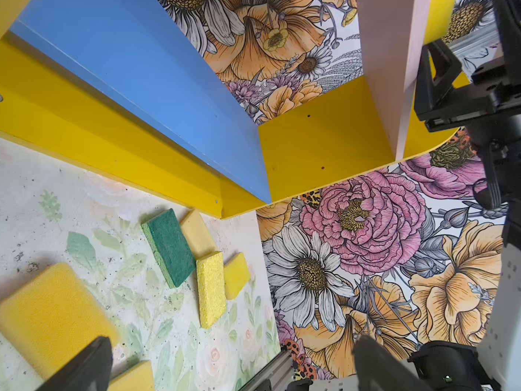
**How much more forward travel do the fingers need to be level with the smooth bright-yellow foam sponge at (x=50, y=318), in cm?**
11 cm

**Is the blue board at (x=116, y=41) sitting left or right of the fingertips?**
Left

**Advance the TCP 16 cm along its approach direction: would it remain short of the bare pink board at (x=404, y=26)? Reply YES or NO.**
YES

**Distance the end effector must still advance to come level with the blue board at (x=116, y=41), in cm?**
24 cm

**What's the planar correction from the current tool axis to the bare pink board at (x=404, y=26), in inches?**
Right by 6 in, up by 5 in

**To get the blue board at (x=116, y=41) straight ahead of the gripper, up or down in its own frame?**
Up

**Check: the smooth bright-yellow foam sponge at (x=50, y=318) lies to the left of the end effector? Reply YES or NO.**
YES

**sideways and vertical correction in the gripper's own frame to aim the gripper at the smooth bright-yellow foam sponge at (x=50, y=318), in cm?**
Left by 18 cm, down by 11 cm

